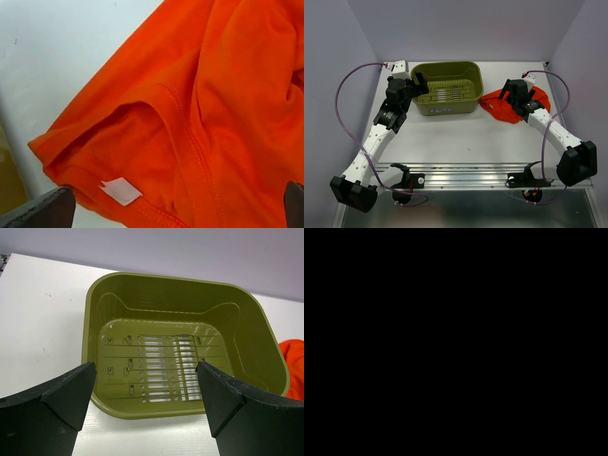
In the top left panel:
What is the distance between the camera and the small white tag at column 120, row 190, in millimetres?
306
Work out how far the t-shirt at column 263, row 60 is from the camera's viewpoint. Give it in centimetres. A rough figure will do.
26
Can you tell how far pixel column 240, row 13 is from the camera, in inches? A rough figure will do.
11
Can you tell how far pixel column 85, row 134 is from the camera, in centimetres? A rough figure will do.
33
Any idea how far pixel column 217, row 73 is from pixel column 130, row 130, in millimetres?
94
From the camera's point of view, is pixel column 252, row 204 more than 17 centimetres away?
Yes
